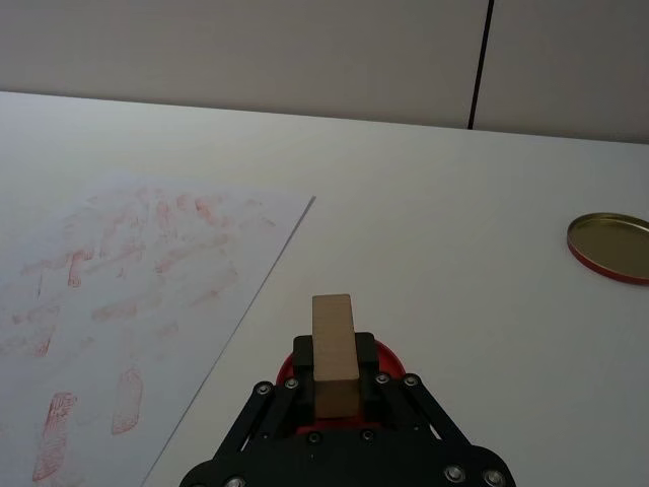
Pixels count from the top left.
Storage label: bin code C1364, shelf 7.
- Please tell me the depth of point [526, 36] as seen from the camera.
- 34.5 centimetres.
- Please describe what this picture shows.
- A black gripper holds a wooden block above a red round object on a white table, with a sheet of paper covered in reddish marks on the left and a round metal lid on the right.
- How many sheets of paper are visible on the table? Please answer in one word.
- One
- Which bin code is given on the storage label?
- The bin code is C1364.
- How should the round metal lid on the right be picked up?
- Gently, by its rim.
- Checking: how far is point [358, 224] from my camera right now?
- 30.6 centimetres from the camera.
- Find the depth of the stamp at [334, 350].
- The camera is 16.6 centimetres from the stamp at [334, 350].
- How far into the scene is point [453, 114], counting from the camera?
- Depth: 40.9 centimetres.
